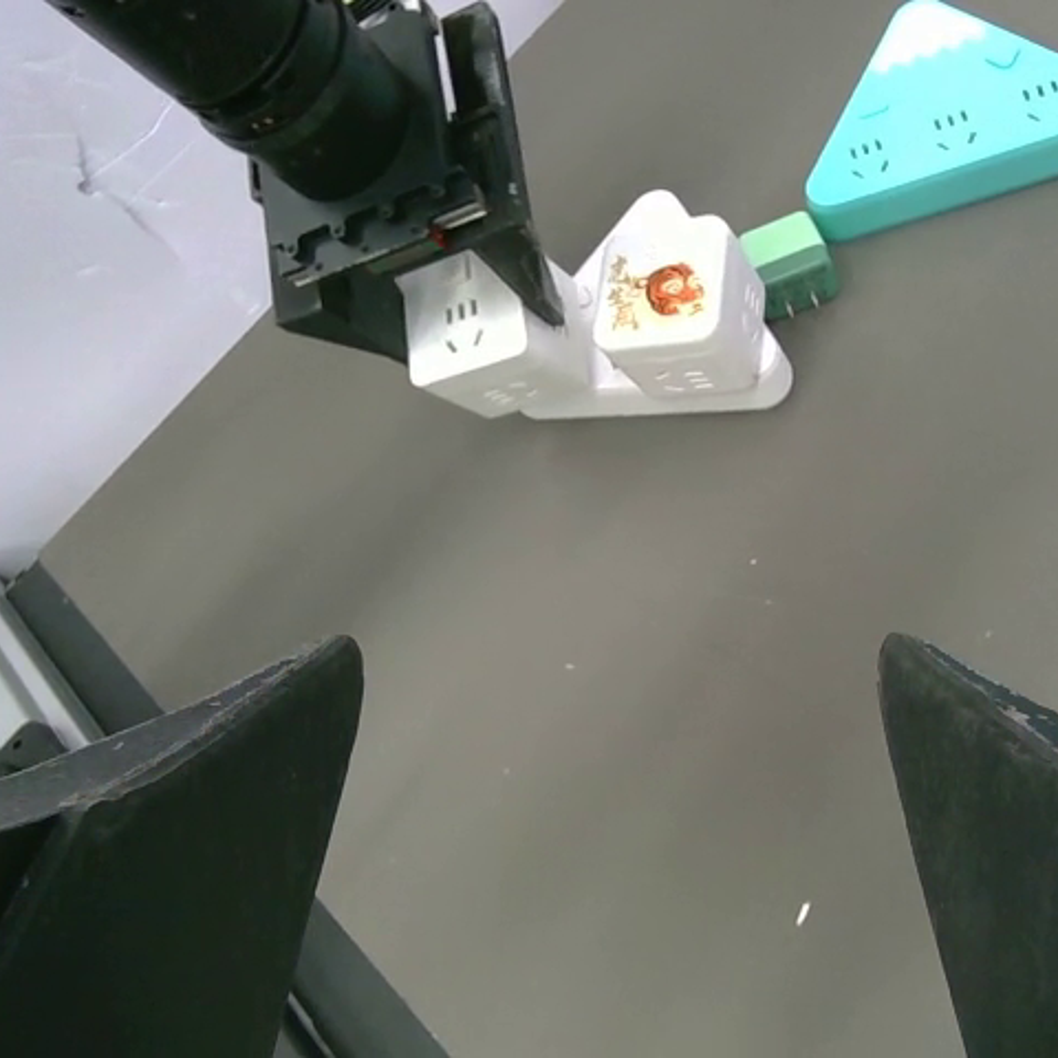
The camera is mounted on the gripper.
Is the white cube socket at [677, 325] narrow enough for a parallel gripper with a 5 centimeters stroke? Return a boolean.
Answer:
False
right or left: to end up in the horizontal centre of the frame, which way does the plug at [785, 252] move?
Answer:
left
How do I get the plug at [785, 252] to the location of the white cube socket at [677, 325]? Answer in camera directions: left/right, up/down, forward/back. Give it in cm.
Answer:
left 5.8; down 5.8; back 8.7
